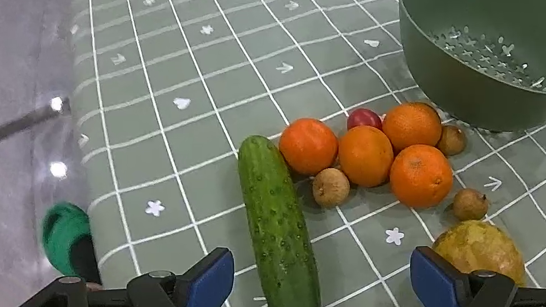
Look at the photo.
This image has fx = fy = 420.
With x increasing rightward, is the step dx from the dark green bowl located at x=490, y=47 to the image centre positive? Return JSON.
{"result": "no"}

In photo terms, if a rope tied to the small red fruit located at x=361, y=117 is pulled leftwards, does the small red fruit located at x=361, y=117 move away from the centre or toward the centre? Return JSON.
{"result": "toward the centre"}

